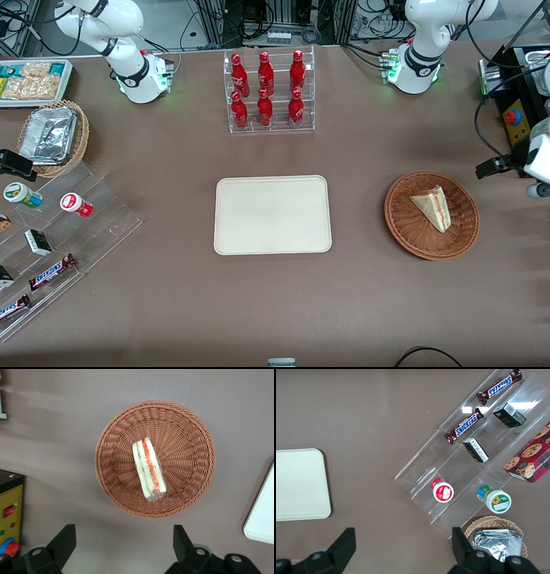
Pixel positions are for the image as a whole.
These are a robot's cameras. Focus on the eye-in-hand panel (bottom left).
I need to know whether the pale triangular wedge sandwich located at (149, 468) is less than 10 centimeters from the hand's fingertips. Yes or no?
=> No
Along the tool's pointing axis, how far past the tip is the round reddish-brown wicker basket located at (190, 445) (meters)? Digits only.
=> 0.285
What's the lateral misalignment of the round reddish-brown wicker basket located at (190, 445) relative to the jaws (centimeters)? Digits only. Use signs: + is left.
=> -15.1
